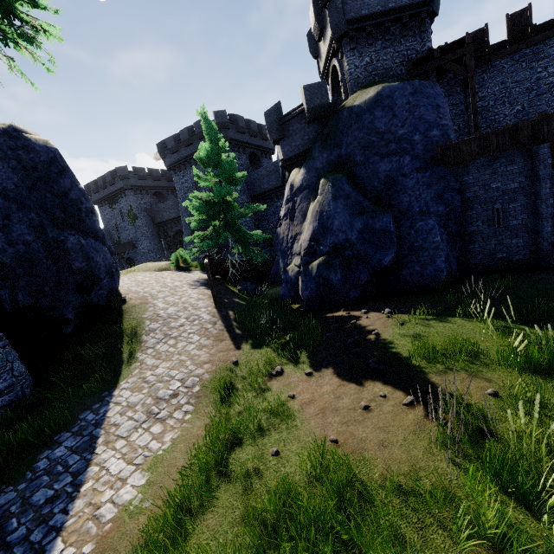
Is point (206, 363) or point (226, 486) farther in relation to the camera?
point (206, 363)

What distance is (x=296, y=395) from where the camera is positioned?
6.56 m

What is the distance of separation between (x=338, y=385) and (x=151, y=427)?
4.46 meters

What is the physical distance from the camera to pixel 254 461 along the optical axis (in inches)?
192

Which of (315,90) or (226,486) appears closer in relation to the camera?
(226,486)

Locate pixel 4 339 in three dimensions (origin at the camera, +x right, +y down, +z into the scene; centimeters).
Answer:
(-893, 206, 909)

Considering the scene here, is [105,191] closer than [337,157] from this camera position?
No

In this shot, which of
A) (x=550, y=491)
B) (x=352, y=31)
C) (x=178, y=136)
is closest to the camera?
(x=550, y=491)

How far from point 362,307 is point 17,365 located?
12091mm

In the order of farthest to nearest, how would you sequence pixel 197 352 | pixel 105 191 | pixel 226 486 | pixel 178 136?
pixel 105 191 > pixel 178 136 > pixel 197 352 > pixel 226 486

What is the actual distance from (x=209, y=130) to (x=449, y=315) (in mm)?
15830

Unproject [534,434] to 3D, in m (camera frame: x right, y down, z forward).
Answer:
(3.66, 2.25, 3.94)

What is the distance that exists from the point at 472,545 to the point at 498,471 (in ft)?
3.28

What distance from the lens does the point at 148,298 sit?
1354 centimetres

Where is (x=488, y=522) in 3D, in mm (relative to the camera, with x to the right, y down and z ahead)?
(2510, 2910, 3285)

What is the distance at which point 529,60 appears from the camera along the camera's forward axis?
15.0 metres

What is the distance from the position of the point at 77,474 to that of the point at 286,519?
14.5 ft

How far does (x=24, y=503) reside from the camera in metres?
5.03

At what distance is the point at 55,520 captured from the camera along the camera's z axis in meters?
4.54

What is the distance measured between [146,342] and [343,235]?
912 cm

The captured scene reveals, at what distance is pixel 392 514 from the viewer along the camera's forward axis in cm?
352

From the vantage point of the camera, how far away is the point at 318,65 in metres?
20.6

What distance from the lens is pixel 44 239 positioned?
9352 millimetres
